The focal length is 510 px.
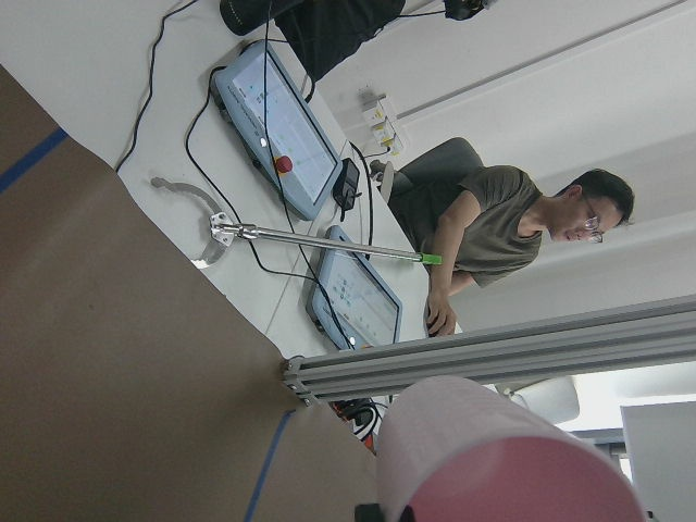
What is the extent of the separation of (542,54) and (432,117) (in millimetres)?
551

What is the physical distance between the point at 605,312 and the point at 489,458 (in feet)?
1.09

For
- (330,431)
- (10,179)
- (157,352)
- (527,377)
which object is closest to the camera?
(10,179)

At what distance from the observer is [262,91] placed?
89.0 centimetres

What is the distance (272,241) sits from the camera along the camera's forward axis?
854 mm

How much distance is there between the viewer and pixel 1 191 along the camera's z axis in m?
0.40

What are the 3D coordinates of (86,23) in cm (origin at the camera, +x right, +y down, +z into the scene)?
(-33.0, -30.3, 63.4)

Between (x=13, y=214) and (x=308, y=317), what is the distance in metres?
0.55

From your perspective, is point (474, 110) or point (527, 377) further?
point (474, 110)

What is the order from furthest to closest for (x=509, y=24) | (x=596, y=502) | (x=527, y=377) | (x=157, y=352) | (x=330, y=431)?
(x=509, y=24) → (x=330, y=431) → (x=527, y=377) → (x=157, y=352) → (x=596, y=502)

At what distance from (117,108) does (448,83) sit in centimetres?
194.2

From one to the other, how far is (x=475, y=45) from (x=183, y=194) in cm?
186.1

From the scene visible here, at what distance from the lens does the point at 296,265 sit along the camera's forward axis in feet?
2.94

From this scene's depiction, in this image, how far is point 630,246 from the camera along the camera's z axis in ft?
7.48

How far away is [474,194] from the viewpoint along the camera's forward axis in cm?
158.8

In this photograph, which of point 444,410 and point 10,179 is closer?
point 444,410

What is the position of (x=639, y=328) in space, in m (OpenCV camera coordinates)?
(0.257, 0.057, 0.445)

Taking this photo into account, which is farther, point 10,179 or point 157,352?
point 157,352

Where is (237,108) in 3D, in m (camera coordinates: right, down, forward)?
(-0.178, -0.250, 0.811)

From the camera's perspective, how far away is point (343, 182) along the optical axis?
1088 mm

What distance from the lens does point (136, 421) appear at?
45.4 cm

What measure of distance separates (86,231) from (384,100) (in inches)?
84.24

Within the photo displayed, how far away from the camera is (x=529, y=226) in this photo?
5.646 ft
